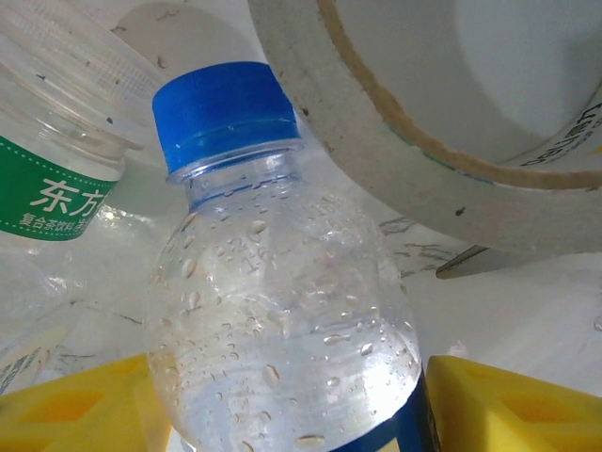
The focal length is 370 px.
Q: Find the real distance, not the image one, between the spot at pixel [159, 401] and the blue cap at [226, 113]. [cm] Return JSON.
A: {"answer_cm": 6.1}
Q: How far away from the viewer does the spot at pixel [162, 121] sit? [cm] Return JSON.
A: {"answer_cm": 7.5}
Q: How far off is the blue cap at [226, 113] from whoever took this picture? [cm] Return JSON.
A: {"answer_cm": 7.0}
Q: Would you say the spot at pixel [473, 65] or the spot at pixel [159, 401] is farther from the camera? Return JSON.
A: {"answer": "spot at pixel [473, 65]"}
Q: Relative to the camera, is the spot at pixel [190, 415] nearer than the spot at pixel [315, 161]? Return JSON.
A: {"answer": true}
